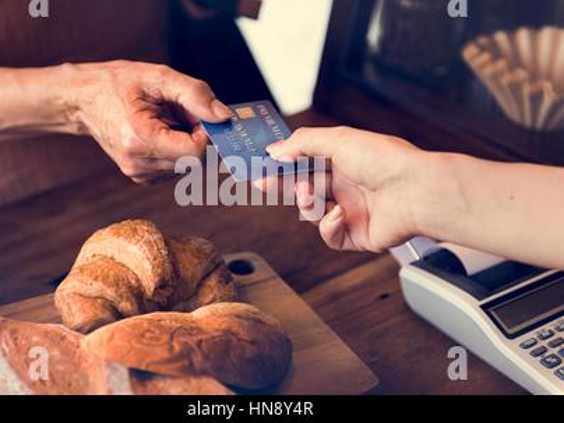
does pixel (377,63) sit closer to the lens than the croissant does
Reply YES or NO. Answer: NO
Please estimate how far the wooden cutting board @ (279,303) lies from the blue credit card @ (251,141). I need it in m. A rough figure will do. Answer: Roughly 0.14 meters
Let me know the depth of the blue credit card. I need it in m. A rough figure will do. Answer: Roughly 0.92 meters
What's the z-distance of the baked bread loaf @ (200,345) from the camera in m? A rough figure will do. Answer: Roughly 0.83 meters
